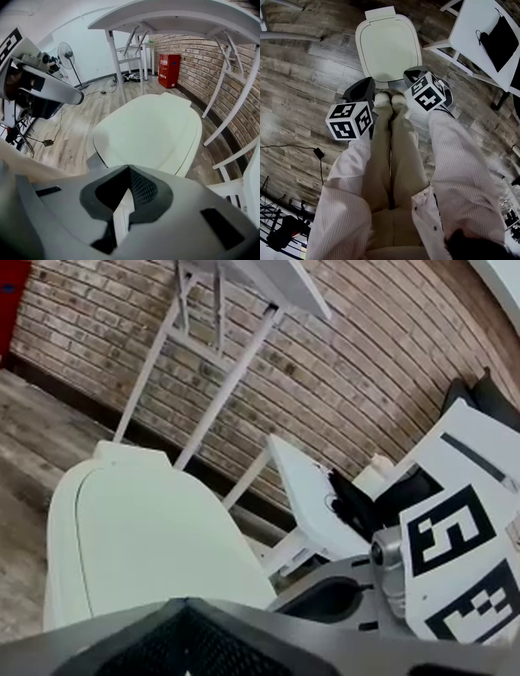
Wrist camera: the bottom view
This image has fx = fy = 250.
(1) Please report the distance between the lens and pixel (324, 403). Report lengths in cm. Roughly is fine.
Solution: 101 centimetres
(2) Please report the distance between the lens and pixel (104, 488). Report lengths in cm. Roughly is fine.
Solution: 22 centimetres
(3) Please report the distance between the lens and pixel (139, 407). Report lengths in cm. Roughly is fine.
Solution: 95 centimetres
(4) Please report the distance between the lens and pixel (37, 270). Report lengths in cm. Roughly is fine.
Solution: 61 centimetres
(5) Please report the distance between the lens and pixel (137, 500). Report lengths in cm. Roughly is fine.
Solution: 25 centimetres
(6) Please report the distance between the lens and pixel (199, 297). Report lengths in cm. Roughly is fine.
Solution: 79 centimetres
